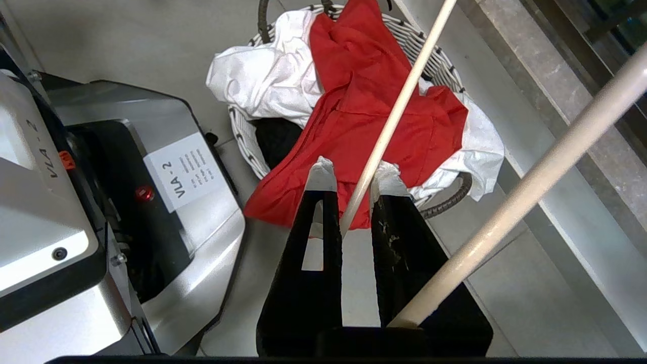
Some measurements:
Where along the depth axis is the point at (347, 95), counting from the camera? 0.423m
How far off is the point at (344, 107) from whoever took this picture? 0.424m
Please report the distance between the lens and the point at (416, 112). 0.420m
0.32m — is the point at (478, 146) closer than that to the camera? no
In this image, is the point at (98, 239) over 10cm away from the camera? yes
